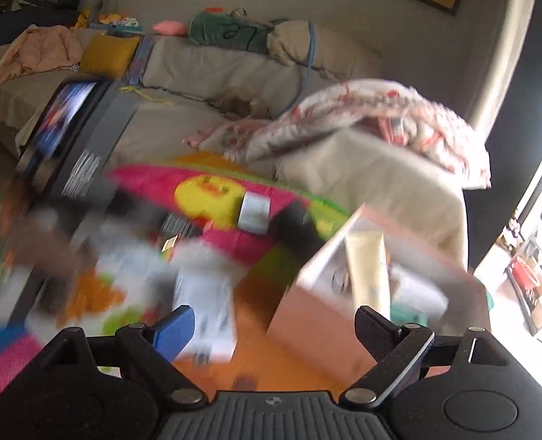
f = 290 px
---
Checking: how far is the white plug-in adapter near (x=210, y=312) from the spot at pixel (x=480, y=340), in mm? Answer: About 192 mm
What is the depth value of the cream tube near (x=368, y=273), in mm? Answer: About 297 mm
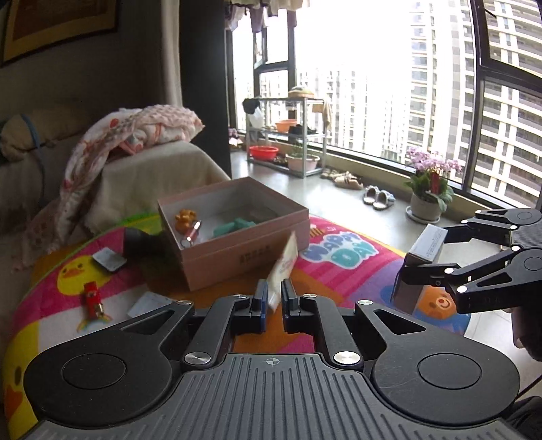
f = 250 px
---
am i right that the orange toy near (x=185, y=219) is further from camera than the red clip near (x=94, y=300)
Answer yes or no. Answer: Yes
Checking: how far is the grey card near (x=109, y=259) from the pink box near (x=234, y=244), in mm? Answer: About 239 mm
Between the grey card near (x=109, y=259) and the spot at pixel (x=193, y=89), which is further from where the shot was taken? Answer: The spot at pixel (x=193, y=89)
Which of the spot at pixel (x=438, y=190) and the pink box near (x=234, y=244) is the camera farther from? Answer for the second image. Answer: The spot at pixel (x=438, y=190)
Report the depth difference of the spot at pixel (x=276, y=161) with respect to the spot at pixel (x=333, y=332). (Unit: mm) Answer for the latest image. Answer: About 2647 mm
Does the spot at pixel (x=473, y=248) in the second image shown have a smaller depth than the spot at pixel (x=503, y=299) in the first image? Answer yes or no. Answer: Yes
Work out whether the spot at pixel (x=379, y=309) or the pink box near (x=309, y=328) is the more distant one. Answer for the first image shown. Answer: The spot at pixel (x=379, y=309)
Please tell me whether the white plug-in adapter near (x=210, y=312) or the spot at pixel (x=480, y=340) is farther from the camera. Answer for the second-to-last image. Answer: The white plug-in adapter near (x=210, y=312)
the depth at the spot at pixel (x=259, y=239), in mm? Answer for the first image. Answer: About 353 mm
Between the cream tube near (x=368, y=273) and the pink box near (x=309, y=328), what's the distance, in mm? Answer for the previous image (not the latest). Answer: About 115 mm
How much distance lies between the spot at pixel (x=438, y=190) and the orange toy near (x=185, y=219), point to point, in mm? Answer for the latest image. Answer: About 1638 mm
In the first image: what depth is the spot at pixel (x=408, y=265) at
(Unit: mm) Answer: About 349 mm
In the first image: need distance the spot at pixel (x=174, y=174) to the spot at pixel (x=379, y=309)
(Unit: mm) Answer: About 331 mm
